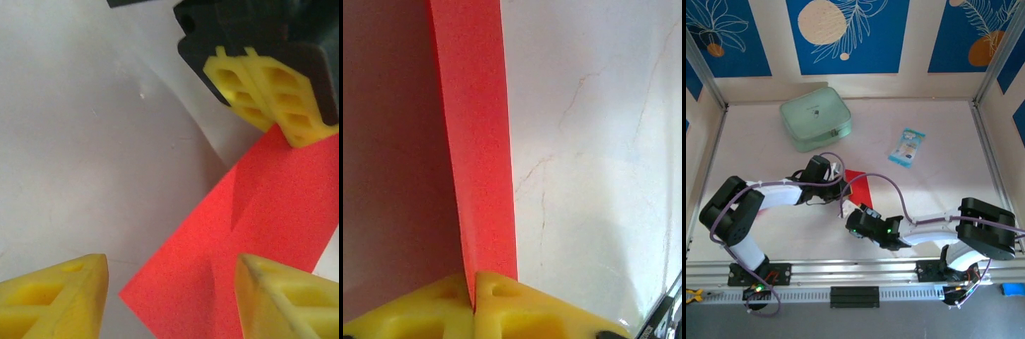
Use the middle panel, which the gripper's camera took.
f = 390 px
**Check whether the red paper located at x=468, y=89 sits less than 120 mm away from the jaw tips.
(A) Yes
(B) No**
A

